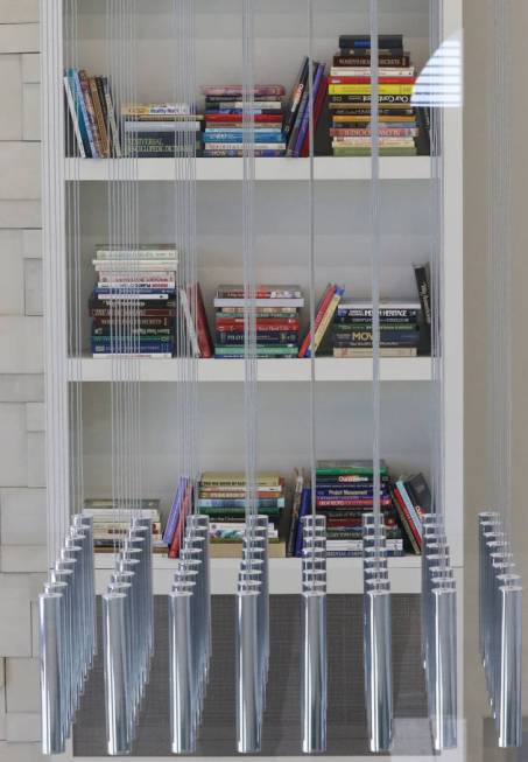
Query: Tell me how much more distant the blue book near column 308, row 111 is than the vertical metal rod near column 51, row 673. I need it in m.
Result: 1.46
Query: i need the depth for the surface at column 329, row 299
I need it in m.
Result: 4.96
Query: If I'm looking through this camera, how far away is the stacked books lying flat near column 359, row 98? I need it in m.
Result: 4.99
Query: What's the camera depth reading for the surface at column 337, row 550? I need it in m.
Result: 5.09
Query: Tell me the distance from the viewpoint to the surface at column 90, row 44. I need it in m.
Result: 4.98
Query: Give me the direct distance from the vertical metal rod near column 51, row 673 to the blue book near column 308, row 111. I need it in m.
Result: 2.07
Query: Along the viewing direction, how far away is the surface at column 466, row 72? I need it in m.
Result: 5.02
